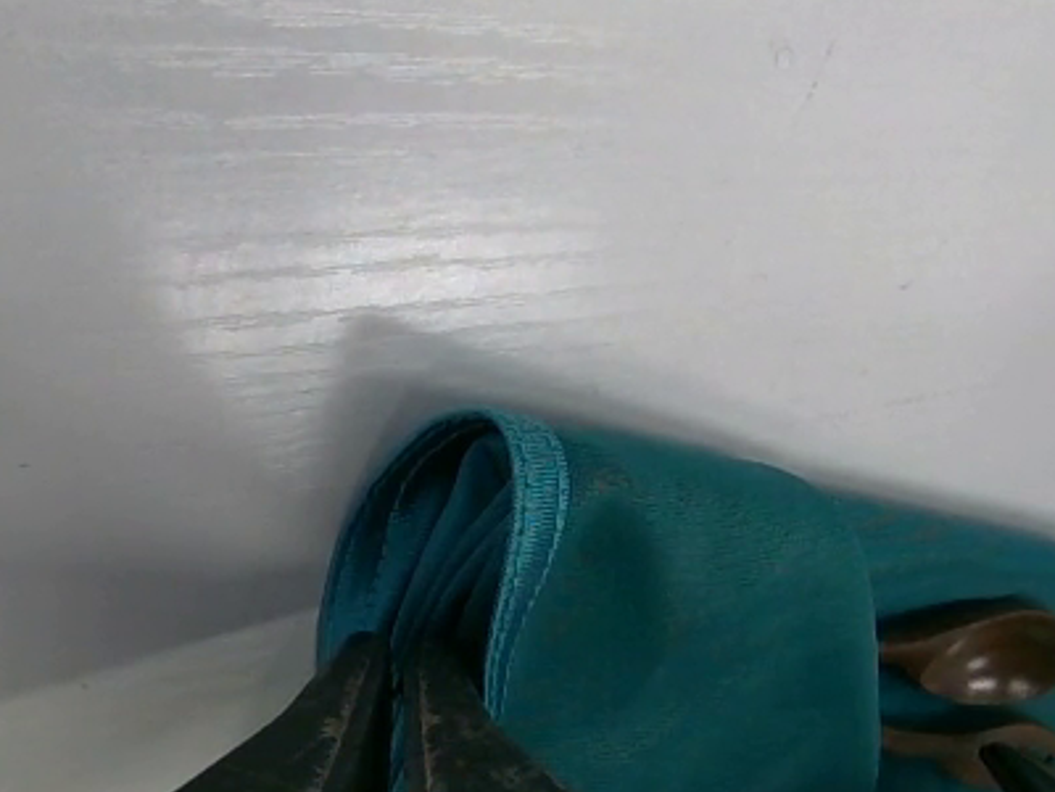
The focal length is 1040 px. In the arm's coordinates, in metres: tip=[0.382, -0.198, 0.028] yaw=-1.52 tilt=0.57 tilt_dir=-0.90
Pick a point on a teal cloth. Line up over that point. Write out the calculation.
Teal cloth: pixel (660, 605)
Going straight down, the gripper lands at: (373, 623)
Error right in the image ≈ 0.044 m
Error up in the image ≈ -0.003 m
Image right, in the arm's axes = (cos(yaw), sin(yaw)) = (cos(-1.52), sin(-1.52)) = (0.051, -0.999)
Image up, in the arm's axes = (-sin(yaw), cos(yaw)) = (0.999, 0.051)
Move = error right · image right + error up · image up = 0.044 · (0.051, -0.999) + (-0.003) · (0.999, 0.051) = (-0.001, -0.044) m
Goal = tip + move = (0.382, -0.198) + (-0.001, -0.044) = (0.381, -0.242) m
Length of the move = √((-0.001)² + (-0.044)²) = 0.044 m
Lined up already (within 0.02 m)? 0.044 ≥ 0.02, so no
